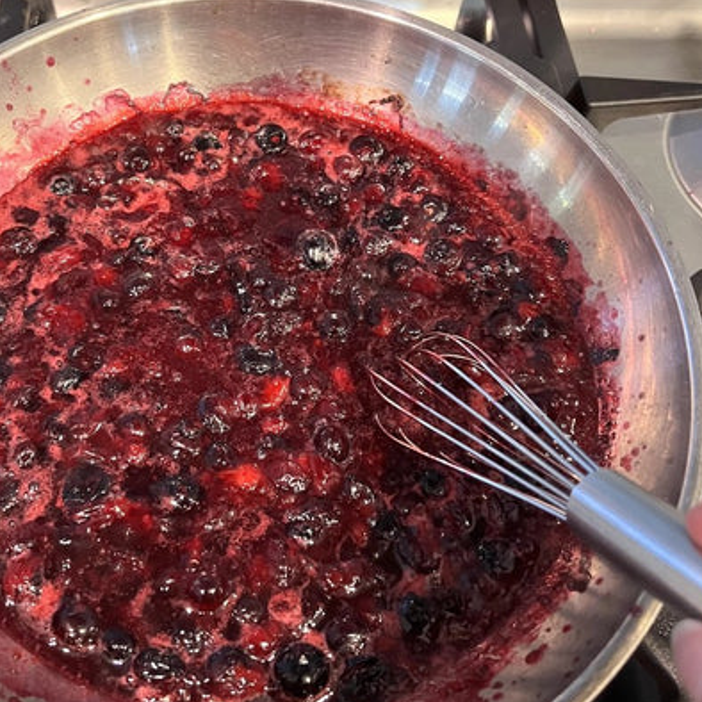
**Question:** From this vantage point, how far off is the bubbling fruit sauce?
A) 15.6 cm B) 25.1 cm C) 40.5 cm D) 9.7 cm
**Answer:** C

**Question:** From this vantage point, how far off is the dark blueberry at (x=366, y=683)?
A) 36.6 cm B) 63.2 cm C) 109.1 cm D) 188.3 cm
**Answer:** A

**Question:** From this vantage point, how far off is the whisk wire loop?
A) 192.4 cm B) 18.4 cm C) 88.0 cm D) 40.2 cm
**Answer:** D

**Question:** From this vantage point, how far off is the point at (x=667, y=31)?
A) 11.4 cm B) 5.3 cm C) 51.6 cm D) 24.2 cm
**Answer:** C

